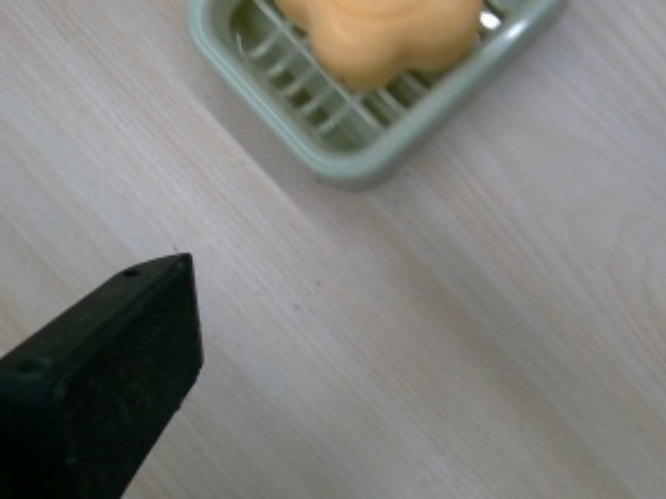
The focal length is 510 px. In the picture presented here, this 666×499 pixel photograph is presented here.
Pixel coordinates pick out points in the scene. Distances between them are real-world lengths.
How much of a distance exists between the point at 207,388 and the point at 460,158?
134mm

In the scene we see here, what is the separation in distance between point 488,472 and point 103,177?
0.190 meters

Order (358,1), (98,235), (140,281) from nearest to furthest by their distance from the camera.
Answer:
(140,281), (358,1), (98,235)

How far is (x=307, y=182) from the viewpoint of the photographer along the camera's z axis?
0.636 feet

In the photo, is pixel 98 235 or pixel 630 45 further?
pixel 98 235

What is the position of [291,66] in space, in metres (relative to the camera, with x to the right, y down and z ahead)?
(-0.014, -0.064, 0.176)

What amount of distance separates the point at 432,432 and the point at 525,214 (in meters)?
0.093

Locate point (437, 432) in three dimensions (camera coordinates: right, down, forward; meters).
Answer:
(0.042, 0.073, 0.197)

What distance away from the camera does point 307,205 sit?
194 mm

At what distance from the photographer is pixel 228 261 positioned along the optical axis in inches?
7.87

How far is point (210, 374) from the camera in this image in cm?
20.6

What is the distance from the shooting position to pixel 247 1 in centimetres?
17.3

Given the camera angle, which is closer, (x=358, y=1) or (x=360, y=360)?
(x=358, y=1)

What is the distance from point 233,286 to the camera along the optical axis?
20.1cm

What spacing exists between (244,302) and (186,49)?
0.099 metres

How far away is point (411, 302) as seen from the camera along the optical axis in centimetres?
19.2

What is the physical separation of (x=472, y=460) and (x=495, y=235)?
0.296 feet

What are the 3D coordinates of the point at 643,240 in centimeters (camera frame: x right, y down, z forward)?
(11.8, -0.3, 17.8)

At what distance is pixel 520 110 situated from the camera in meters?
0.182

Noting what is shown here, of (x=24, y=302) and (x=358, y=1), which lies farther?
(x=24, y=302)

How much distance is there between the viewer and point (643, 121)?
0.577ft

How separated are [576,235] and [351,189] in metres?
0.087

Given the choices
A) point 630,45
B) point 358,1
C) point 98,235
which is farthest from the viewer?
point 98,235
